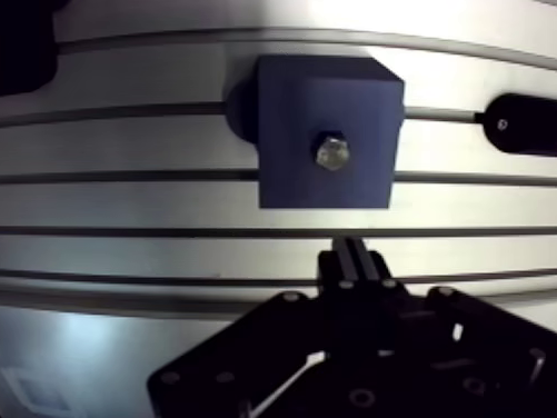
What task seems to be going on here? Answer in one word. Assembly
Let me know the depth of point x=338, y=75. 211 mm
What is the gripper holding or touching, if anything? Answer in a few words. Nothing that can be seen
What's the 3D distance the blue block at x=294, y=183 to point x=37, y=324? 309 mm
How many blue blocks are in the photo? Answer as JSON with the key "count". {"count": 1}
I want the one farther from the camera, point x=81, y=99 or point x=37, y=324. Point x=37, y=324
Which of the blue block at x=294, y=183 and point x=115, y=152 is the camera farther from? Point x=115, y=152
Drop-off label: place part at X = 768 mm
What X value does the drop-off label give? The label gives an X value of 768 mm.
